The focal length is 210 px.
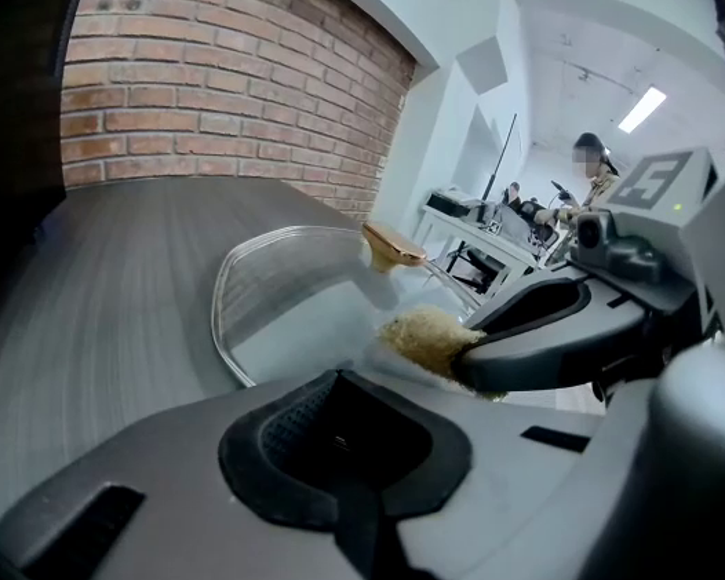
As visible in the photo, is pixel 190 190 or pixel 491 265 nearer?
pixel 190 190

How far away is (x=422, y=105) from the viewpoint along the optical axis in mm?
727

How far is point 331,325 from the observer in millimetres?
172

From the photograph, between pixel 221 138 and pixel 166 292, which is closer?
pixel 166 292

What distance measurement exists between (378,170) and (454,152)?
1.513 feet

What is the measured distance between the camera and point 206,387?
9.6 cm

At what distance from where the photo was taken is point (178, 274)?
5.90 inches

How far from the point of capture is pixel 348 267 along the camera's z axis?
0.846 ft

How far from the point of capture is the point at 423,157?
0.820 metres

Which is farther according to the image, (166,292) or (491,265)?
(491,265)

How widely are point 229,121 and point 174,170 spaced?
0.654 feet

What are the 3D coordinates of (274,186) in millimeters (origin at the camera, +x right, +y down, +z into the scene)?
(-241, -288, 502)

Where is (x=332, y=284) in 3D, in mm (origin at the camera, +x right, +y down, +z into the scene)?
(-31, -6, 219)

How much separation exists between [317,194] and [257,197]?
0.425 meters

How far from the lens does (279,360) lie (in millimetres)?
129

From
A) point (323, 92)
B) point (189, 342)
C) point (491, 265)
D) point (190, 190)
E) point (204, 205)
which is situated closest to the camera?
point (189, 342)

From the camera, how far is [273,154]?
0.536 metres

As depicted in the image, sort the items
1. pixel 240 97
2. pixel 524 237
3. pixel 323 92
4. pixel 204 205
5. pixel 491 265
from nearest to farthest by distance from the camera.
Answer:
pixel 204 205 → pixel 240 97 → pixel 323 92 → pixel 524 237 → pixel 491 265

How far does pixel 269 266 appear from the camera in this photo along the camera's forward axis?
205 mm

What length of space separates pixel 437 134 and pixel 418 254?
0.955 m

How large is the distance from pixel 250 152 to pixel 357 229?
43.8cm

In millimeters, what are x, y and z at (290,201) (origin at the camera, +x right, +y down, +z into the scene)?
(-160, -197, 419)

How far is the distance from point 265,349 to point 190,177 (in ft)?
1.869
